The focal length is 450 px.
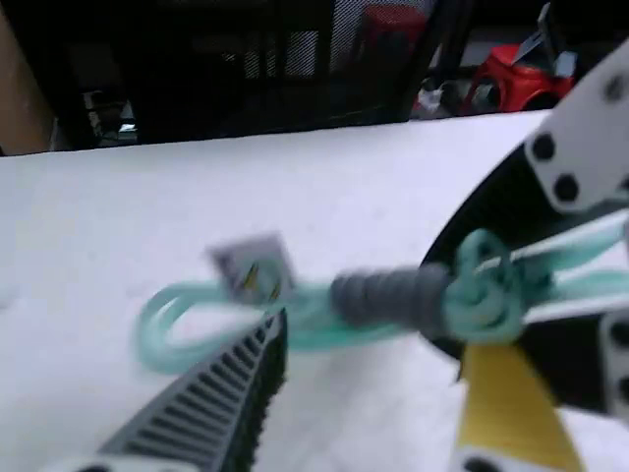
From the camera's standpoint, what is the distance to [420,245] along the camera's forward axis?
0.379 m

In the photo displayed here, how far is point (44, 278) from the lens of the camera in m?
0.315

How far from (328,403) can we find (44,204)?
27.8 cm

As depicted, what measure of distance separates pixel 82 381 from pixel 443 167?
378mm

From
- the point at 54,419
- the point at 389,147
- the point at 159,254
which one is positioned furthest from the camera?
the point at 389,147

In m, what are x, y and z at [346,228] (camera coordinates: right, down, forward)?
(0.037, -0.002, 0.384)

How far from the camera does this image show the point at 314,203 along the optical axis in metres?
0.404

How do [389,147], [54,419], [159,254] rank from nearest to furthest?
1. [54,419]
2. [159,254]
3. [389,147]

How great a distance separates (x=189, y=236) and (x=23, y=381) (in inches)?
5.76

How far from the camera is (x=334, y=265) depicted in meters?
0.351

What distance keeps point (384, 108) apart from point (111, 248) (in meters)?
0.516

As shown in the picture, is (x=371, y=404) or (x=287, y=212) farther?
(x=287, y=212)

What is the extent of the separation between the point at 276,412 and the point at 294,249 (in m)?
0.133

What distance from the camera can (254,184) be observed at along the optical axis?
1.356 ft

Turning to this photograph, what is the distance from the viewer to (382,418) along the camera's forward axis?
0.267 meters

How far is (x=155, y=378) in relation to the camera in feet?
0.894

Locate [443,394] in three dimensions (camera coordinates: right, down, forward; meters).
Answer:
(0.089, 0.104, 0.285)

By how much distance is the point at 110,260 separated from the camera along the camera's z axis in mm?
333

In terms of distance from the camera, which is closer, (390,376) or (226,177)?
(390,376)

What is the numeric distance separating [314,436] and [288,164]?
262 mm

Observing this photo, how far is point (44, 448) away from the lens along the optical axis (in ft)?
0.774

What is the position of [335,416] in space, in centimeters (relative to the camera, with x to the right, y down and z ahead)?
(1.9, 10.9, 26.4)
